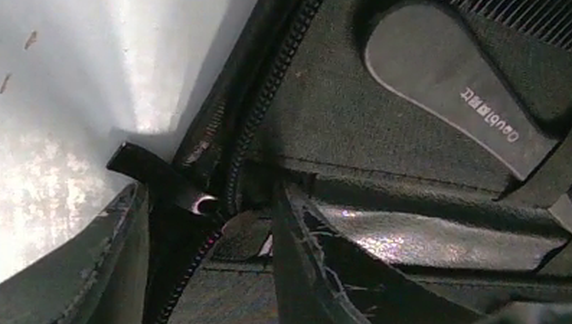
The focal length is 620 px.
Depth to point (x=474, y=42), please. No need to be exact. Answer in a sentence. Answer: The photo places point (x=474, y=42) at a depth of 14cm.
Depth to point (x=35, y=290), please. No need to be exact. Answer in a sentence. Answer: The photo places point (x=35, y=290) at a depth of 8cm.
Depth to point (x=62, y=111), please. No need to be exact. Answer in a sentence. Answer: The photo places point (x=62, y=111) at a depth of 12cm.
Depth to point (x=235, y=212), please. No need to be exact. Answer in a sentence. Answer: The photo places point (x=235, y=212) at a depth of 15cm.
